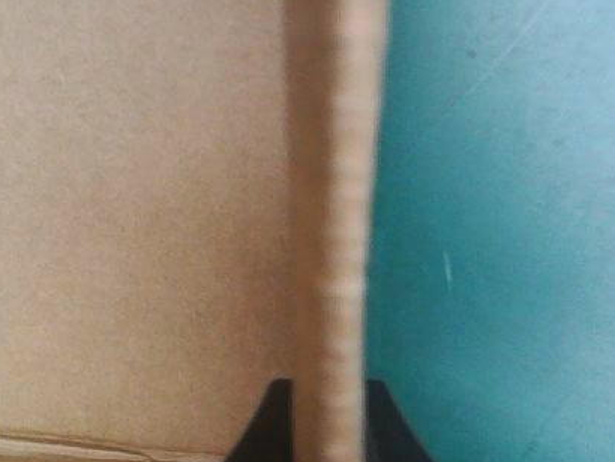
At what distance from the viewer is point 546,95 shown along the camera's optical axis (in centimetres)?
18.8

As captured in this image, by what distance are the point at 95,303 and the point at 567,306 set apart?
12.7 cm

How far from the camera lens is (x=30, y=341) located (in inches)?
8.20

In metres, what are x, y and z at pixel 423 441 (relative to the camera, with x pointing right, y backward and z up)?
(0.033, -0.208, -0.059)

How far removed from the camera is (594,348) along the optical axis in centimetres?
19.5

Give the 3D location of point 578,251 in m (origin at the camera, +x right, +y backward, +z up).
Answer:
(0.071, -0.193, -0.005)

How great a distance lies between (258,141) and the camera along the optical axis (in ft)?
0.624

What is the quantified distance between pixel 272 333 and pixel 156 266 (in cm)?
3.6

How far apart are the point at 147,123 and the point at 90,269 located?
0.043 metres

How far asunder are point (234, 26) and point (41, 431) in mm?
126

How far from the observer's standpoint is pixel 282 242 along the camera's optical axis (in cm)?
19.3

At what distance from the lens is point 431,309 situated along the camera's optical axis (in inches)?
8.00

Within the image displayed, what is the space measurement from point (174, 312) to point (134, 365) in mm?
19

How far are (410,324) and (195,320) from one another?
0.193 ft

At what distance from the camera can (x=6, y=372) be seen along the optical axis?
0.212 m

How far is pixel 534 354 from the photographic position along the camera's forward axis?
199 mm

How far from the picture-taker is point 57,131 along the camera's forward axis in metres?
0.196

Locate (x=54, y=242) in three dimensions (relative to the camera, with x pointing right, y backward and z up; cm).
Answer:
(-6.8, -20.2, -0.3)
